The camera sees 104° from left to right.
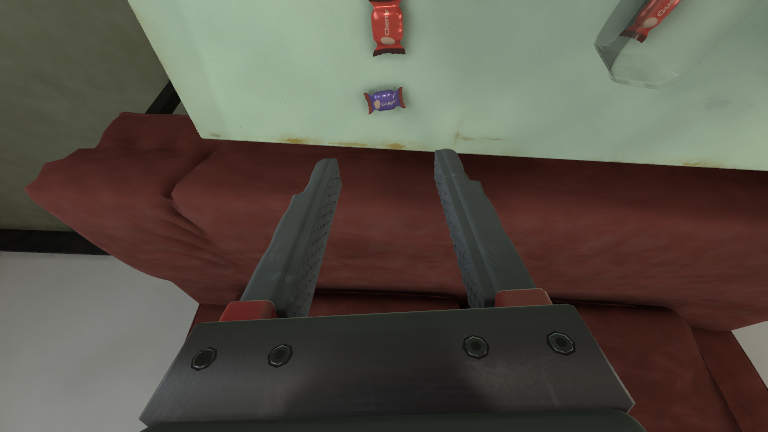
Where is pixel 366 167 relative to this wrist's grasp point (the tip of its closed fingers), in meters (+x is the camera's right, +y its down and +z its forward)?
(-0.032, -0.058, 0.363)

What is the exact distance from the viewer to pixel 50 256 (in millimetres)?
1157

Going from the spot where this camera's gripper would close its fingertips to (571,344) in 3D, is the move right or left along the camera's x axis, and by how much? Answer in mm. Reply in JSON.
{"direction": "right", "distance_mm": 32}

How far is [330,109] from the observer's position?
1.131ft

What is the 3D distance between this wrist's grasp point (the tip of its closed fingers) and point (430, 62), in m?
0.189

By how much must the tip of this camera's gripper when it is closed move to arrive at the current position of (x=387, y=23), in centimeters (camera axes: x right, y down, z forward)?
(0.2, -13.9, 9.4)

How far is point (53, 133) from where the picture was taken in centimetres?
81.0

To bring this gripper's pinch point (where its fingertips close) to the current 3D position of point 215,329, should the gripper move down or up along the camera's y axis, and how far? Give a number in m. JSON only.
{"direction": "down", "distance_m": 0.051}

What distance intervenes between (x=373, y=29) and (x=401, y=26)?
0.081ft

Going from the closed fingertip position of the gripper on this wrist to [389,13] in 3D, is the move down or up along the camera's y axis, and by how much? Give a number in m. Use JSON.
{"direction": "up", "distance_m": 0.145}

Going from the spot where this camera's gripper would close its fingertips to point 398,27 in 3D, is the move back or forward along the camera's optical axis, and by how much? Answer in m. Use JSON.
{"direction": "forward", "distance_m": 0.099}

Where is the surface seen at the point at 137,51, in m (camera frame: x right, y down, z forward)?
(-0.516, -0.344, 0.633)

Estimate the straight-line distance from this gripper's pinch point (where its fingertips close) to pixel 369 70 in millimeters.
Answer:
187

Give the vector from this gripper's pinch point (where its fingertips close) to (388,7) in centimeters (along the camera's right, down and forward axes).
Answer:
(0.2, -15.0, 8.9)

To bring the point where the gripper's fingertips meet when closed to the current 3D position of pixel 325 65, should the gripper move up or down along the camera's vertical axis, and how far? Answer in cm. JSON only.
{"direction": "up", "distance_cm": 12.5}

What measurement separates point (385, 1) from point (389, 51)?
0.135 ft

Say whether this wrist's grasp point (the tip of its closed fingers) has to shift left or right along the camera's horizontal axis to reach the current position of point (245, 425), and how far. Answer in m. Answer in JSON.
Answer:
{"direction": "left", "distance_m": 0.024}

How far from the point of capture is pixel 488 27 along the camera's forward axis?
0.274m

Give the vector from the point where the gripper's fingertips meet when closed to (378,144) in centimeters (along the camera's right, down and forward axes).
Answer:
(-0.8, -6.5, 22.0)
